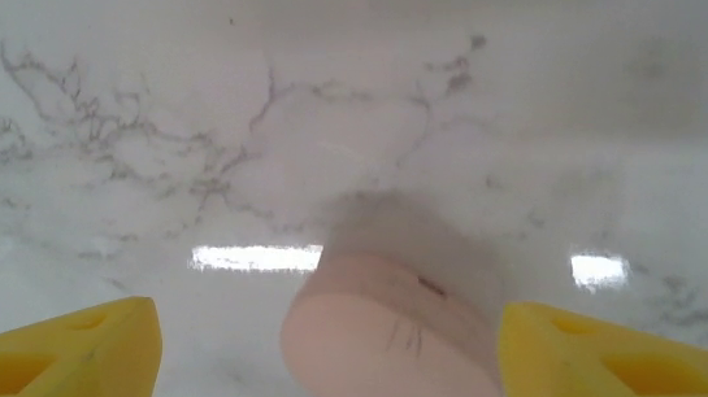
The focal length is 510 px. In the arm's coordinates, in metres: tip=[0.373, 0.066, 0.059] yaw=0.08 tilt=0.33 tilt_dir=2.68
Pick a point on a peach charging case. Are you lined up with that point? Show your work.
Peach charging case: pixel (391, 337)
Spot straight below the gripper: (382, 207)
Error right in the image ~ 0.007 m
Error up in the image ~ -0.023 m
Image right, in the arm's axes = (cos(yaw), sin(yaw)) = (cos(0.08), sin(0.08)) = (0.997, 0.080)
Image up, in the arm's axes = (-sin(yaw), cos(yaw)) = (-0.080, 0.997)
Move = error right * image right + error up * image up = 0.007 * (0.997, 0.080) + (-0.023) * (-0.080, 0.997) = (0.009, -0.022) m
New position = tip + move = (0.373, 0.066) + (0.009, -0.022) = (0.382, 0.044) m
Distance to move = sqrt(0.009**2 + (-0.022)**2) = 0.024 m
Lined up (within 0.02 m)? 0.024 >= 0.02, so no
